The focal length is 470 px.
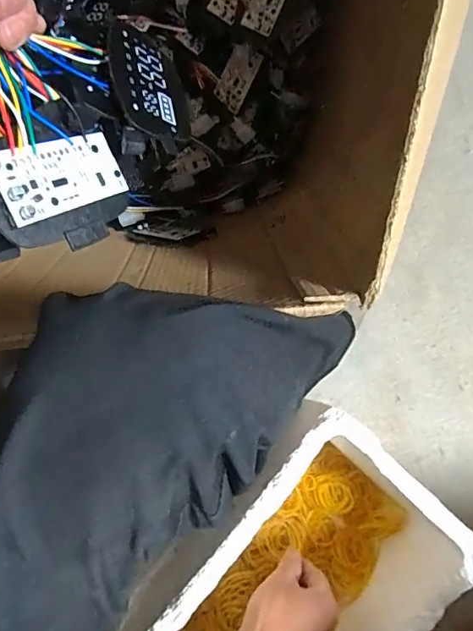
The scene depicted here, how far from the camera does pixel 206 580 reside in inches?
18.24

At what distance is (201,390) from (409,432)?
587 mm

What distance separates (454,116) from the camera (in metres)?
0.746

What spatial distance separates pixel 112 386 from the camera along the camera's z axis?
187mm

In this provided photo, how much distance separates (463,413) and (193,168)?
1.684 ft

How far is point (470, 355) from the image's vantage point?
28.58 inches

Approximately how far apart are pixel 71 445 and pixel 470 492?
2.220 ft

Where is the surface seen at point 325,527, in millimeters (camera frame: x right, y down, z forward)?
(112, 269, 657)

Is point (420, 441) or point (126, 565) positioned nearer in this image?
point (126, 565)

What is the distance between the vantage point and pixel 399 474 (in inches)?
19.93

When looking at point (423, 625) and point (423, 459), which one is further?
point (423, 459)

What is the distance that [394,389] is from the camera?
71.2cm

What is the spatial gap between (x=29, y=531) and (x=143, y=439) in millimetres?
67

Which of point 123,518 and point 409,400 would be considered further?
point 409,400

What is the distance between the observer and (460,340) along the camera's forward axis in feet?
2.394

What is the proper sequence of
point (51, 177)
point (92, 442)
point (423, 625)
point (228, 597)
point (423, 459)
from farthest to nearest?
point (423, 459), point (228, 597), point (423, 625), point (51, 177), point (92, 442)

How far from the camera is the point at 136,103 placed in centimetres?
26.8

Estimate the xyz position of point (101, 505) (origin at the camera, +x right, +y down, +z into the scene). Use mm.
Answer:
(-54, 73, 193)

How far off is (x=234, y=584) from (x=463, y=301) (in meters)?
0.502

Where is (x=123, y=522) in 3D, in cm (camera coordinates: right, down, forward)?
(-4.6, 8.1, 19.7)

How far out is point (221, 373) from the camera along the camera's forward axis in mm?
203

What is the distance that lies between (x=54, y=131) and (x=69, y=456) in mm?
170

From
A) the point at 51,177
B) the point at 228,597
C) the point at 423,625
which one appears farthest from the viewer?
the point at 228,597
